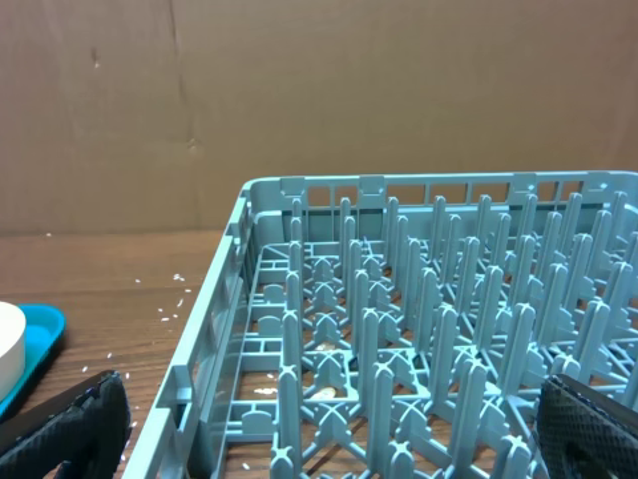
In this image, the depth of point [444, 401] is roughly 0.302 m.
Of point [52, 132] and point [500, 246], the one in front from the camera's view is point [500, 246].
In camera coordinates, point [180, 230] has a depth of 0.634 m.
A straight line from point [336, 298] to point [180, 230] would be 0.302 m long.
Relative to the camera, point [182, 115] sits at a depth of 0.564 m.
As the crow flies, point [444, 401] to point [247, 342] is 0.169 m.
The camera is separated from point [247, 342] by 0.376 m.
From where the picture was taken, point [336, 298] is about 0.439 m away.
